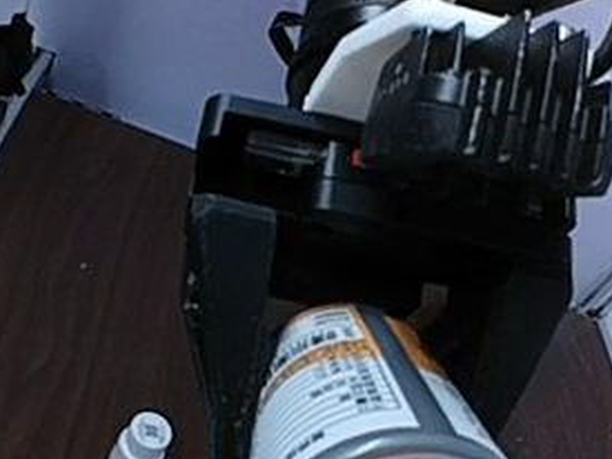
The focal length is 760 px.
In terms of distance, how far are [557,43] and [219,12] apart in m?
0.645

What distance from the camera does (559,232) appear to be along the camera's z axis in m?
0.188

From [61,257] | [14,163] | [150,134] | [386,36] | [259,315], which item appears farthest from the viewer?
[150,134]

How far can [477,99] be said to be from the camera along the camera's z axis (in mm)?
108

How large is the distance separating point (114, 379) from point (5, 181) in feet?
0.661

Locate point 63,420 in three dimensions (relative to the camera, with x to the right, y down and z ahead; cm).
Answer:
(-15.6, 11.9, 45.6)

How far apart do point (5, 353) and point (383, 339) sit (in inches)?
14.90

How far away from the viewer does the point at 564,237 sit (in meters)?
0.188

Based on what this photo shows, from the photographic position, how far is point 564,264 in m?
0.186

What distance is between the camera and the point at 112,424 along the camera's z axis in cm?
47.2

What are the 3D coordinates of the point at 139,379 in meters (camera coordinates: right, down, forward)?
(-0.116, 0.103, 0.509)

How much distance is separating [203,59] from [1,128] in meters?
0.218

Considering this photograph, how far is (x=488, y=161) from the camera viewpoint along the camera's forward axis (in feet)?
0.362

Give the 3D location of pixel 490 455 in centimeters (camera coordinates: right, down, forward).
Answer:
(3.0, 3.6, 11.7)

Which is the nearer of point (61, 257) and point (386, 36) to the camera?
point (386, 36)

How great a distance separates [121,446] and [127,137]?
35.7cm

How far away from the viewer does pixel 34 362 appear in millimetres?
477

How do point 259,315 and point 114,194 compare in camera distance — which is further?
point 114,194

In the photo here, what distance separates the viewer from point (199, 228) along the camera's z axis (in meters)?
0.172

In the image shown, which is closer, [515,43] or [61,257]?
[515,43]

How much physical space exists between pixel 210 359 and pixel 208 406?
0.040 feet

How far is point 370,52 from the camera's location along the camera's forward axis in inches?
6.29

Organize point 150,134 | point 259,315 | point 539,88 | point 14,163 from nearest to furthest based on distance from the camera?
point 539,88 < point 259,315 < point 14,163 < point 150,134
